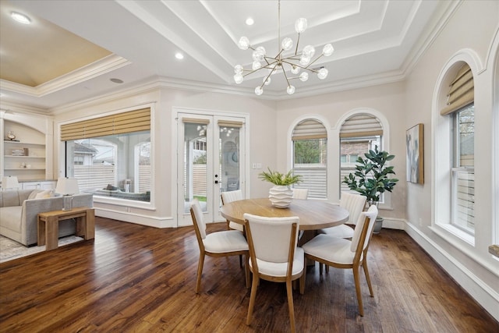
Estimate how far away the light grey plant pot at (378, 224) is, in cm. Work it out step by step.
Edges: (380, 217), (376, 234)
Physical size: about 31.2 cm
Apparent size = sqrt((380 - 376)^2 + (234 - 217)^2) = 17 px
Focal length: about 200 px
Distance from the camera = focal length * physical size / apparent size = 200 * 31.2 / 17 = 367.1 cm
